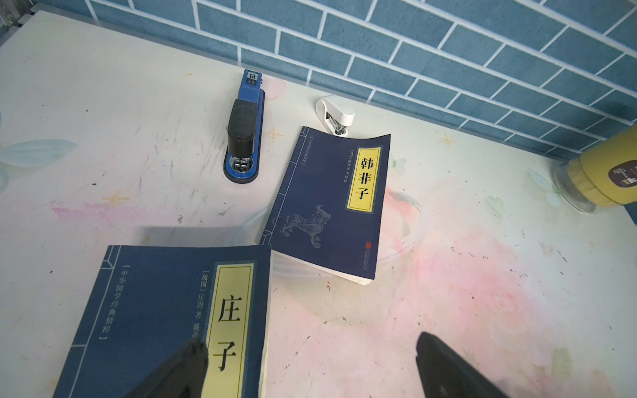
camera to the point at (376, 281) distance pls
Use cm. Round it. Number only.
26

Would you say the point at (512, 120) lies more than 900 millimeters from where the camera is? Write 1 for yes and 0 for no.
0

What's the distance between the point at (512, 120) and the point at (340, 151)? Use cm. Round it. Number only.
41

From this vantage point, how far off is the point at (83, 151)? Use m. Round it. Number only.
0.24

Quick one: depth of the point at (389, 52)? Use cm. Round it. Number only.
36

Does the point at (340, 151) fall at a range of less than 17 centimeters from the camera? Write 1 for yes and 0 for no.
0

